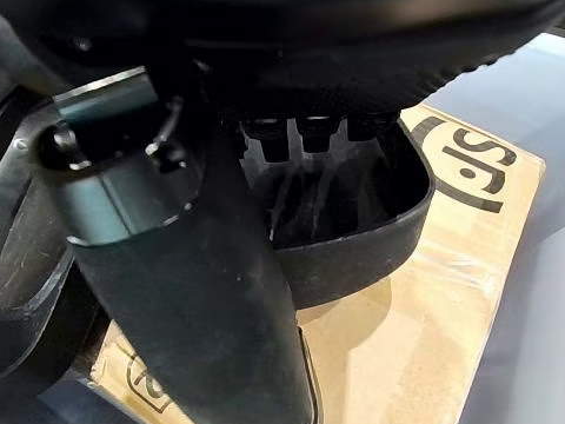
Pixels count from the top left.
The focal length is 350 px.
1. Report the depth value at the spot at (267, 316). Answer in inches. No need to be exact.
3 in
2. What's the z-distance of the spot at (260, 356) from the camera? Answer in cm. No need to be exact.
7 cm
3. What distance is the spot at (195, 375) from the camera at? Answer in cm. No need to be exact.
7 cm
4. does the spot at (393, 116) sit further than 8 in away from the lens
nope
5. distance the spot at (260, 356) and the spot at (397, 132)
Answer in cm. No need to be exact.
10 cm
